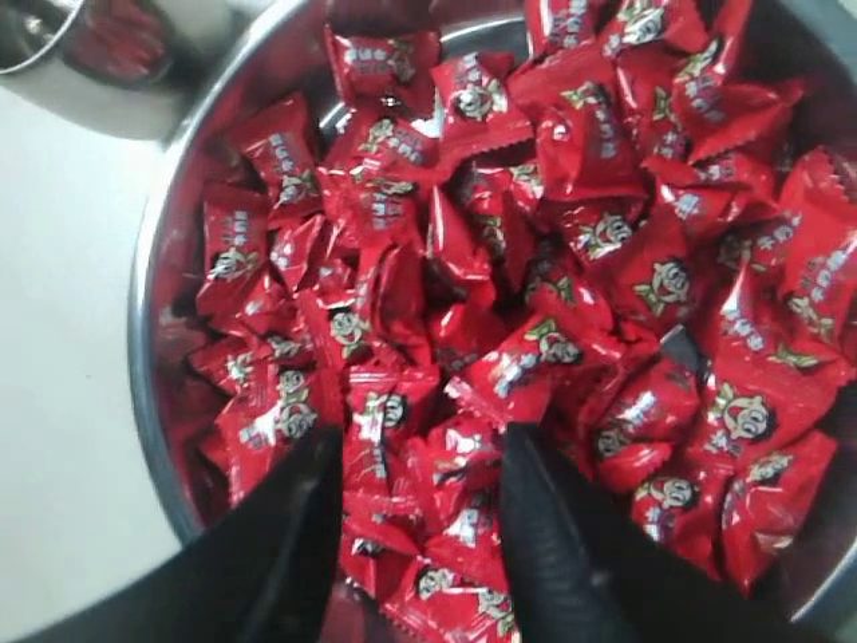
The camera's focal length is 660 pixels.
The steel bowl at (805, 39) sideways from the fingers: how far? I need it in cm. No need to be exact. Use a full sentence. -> The TCP must translate sideways to align with the steel bowl at (805, 39), by 9 cm right.
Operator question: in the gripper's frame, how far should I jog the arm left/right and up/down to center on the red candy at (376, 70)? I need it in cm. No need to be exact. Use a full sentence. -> To center the red candy at (376, 70) on the tool axis, the gripper moves 1 cm left and 6 cm up.
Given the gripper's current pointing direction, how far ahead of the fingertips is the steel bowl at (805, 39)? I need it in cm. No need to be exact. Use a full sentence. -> The remaining forward travel before the fingers are even with the steel bowl at (805, 39) is 7 cm.
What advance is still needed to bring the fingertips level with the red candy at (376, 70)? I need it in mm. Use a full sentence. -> Only counting the approach direction, the red candy at (376, 70) is forward of the fingertip plane by 128 mm.
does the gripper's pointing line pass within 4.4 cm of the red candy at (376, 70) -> no
